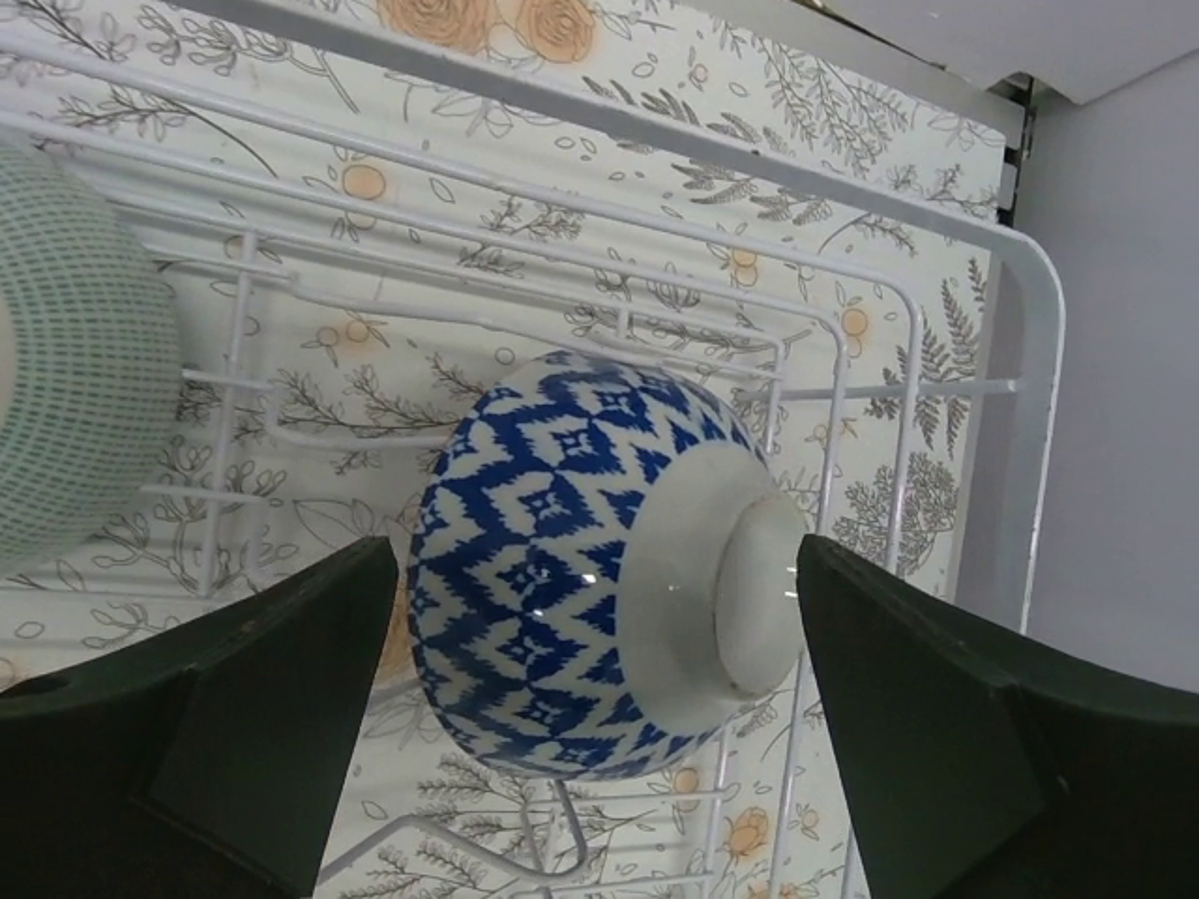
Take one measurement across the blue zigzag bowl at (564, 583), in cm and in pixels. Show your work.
Physical size ≈ 9.8 cm
Opposite edges: (603, 780), (610, 361)
Apparent size = √((610 - 603)² + (780 - 361)²) = 419 px
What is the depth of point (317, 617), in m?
0.111
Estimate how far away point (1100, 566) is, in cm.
29.8
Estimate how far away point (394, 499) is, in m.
0.235
